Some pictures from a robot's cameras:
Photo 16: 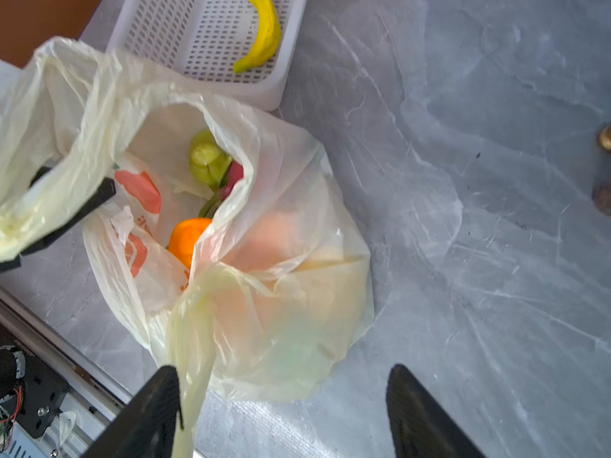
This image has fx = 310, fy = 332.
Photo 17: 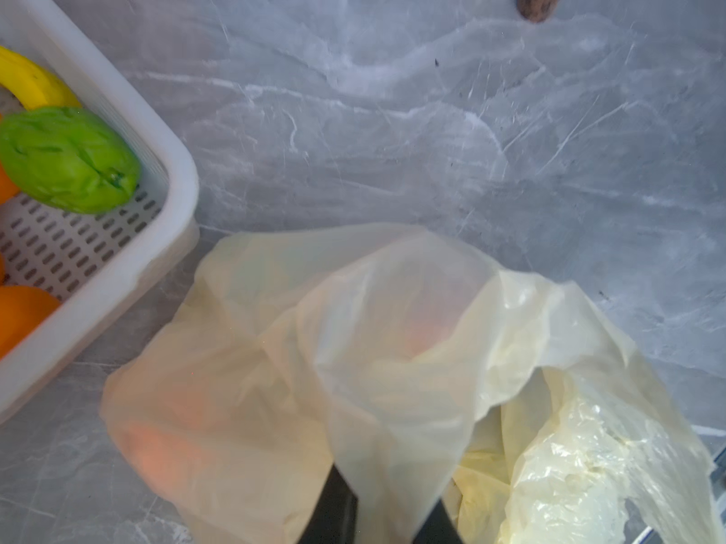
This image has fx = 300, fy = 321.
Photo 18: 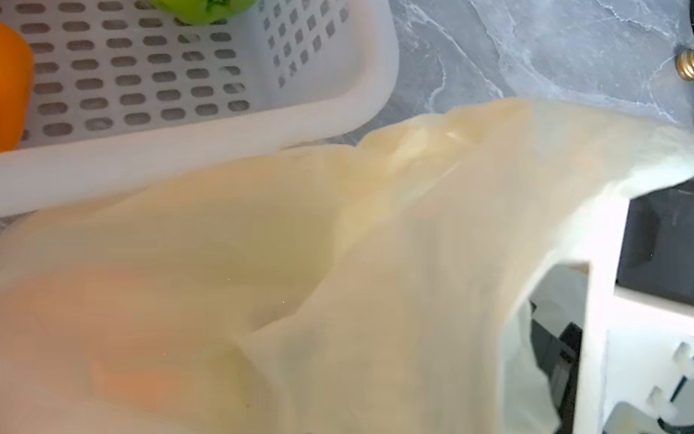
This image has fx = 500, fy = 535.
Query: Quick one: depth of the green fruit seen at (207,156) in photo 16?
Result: It's about 368 millimeters away.
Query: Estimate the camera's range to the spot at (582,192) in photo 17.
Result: The depth is 294 millimeters.
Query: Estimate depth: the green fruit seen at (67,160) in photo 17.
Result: 207 millimeters.
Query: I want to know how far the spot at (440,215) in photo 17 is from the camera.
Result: I'd estimate 284 millimeters.
